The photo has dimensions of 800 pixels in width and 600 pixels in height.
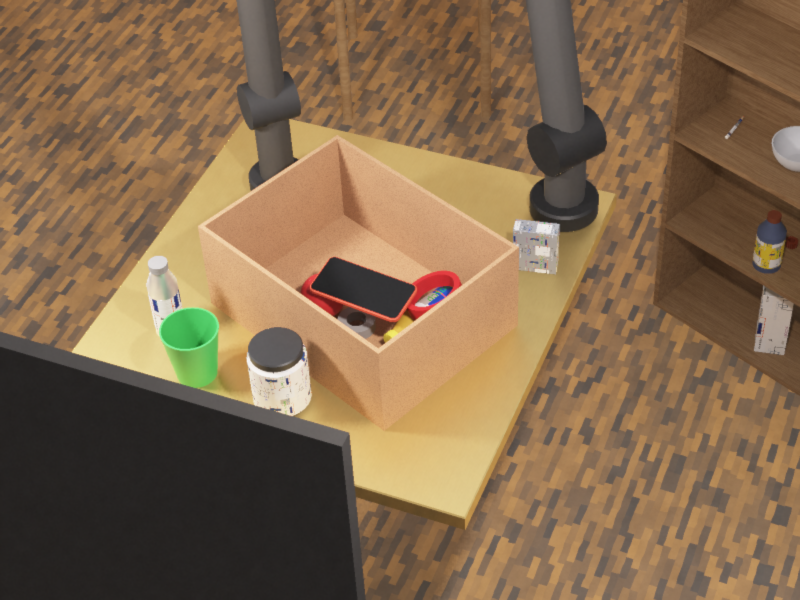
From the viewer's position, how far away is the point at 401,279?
264.5 cm

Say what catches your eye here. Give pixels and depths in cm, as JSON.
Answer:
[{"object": "bottle", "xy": [162, 290], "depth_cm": 250.0}, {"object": "jar", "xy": [279, 371], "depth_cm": 237.3}]

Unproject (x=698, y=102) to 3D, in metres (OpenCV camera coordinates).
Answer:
(0.652, -0.431, 3.523)

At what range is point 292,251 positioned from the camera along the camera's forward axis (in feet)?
8.870

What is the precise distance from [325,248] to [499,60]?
204.3 centimetres

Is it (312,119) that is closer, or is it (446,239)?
(446,239)

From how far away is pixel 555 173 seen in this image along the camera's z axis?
2.622 metres

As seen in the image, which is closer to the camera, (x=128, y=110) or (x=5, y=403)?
(x=5, y=403)

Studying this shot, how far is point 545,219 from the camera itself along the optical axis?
2.704 m

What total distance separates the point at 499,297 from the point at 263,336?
368mm

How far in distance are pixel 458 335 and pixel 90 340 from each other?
0.599m

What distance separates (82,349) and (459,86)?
2.190 m

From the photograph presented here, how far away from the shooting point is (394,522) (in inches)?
136.59

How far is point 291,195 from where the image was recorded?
103.58 inches

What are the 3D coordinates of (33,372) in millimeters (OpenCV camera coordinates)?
(-406, 80, 1786)

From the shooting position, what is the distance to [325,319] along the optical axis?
2.363 m

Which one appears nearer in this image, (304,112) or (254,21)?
(254,21)

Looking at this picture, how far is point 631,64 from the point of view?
4577 mm
